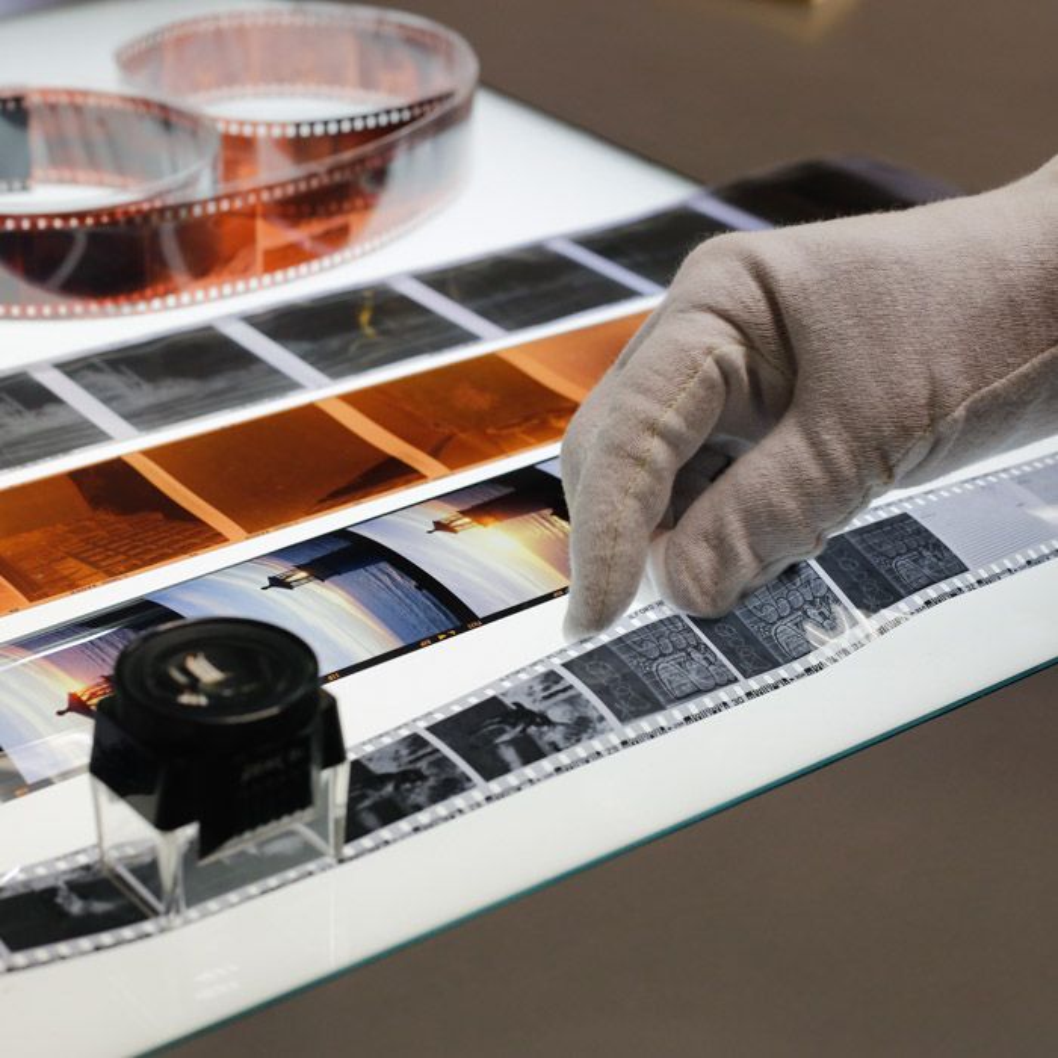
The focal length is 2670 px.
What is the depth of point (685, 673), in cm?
62.1
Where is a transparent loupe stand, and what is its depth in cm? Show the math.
Pixel: (215, 765)
Edges: (191, 910), (242, 623)
Size in pixels = √((242 - 191)² + (910 - 623)²) = 291 px
Real size ≈ 5.8 cm
Depth = focal length · real size / size in pixels = 2670 · 5.8 / 291 = 53.2 cm
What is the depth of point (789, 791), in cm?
58.7
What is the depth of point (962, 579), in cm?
66.3
